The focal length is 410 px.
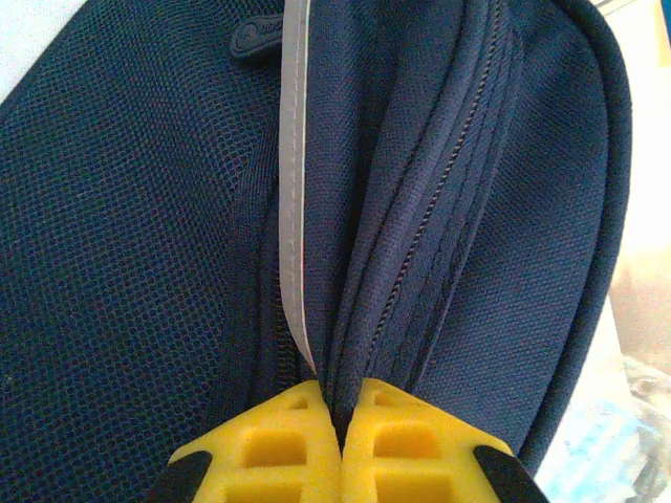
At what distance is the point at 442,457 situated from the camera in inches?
2.44

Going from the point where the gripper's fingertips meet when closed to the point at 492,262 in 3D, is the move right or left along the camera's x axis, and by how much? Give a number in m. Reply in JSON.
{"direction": "right", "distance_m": 0.037}

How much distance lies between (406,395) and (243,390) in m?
0.04

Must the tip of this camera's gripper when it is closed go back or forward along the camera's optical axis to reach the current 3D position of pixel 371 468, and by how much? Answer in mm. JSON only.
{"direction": "back", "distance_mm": 35}

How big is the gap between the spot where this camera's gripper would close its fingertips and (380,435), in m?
0.03

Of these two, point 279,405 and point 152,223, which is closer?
point 279,405

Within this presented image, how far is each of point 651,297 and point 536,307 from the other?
70.4 cm

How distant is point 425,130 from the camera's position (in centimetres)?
8.3

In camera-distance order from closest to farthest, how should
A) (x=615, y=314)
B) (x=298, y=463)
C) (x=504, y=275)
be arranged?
(x=298, y=463)
(x=504, y=275)
(x=615, y=314)

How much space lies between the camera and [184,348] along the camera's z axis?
0.11m

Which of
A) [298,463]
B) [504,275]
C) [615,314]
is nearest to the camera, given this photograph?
[298,463]

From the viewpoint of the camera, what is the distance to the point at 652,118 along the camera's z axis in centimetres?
60.6

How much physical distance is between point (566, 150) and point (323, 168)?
0.225 feet

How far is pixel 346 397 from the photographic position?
7.8cm

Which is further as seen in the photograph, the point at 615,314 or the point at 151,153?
the point at 615,314

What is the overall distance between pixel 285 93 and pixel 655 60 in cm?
73.4

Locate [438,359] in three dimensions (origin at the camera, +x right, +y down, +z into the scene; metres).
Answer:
(0.025, 0.026, 0.099)

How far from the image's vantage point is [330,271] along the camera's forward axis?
88 mm

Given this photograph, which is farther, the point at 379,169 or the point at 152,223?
the point at 152,223

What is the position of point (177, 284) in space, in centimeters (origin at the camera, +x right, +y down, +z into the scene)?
(-4.4, 0.9, 11.5)

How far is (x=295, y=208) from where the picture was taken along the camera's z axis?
8.6cm

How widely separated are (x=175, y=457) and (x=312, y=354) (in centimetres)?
3.3

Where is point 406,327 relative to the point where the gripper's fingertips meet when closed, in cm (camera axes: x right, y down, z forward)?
(1.4, -1.7, 0.1)

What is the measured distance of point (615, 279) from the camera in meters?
0.68

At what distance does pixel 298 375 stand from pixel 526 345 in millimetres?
59

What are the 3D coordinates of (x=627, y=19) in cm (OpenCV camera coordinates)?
(43.3, -34.4, 60.7)

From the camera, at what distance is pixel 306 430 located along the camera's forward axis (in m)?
0.07
